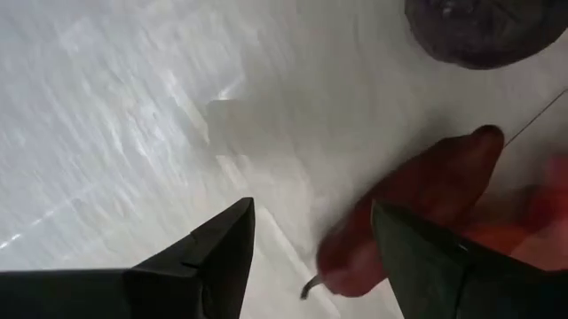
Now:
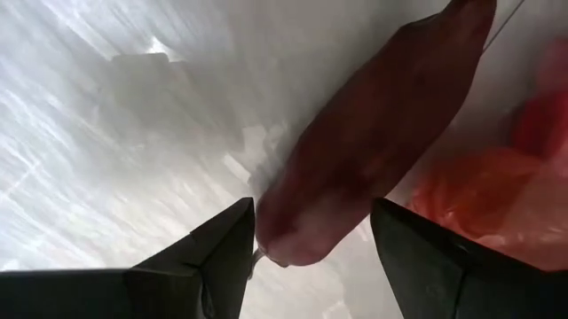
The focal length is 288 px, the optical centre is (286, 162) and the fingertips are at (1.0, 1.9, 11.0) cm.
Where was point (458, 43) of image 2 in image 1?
[476, 157]
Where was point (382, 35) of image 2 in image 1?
[431, 137]
